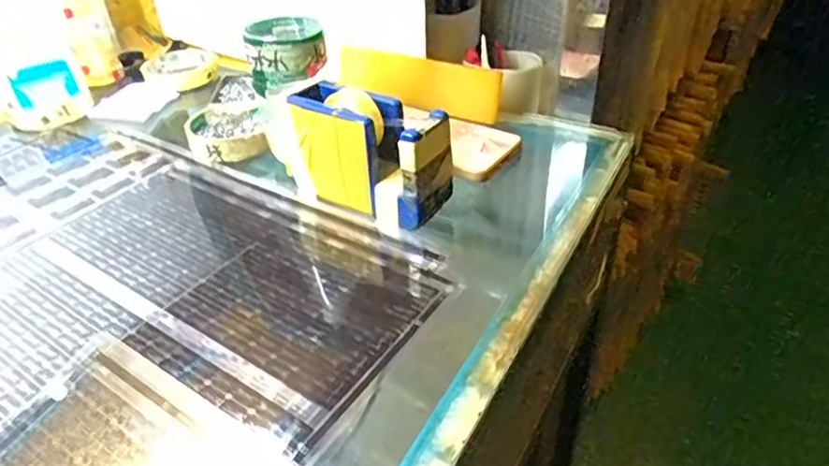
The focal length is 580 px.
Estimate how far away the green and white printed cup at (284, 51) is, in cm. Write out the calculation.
Edges: (247, 56), (327, 56)
True size ≈ 6.6 cm
Apparent size = 327 − 247 = 80 px
Depth = focal length × true size ÷ apparent size = 580 × 6.6 ÷ 80 = 47.9 cm
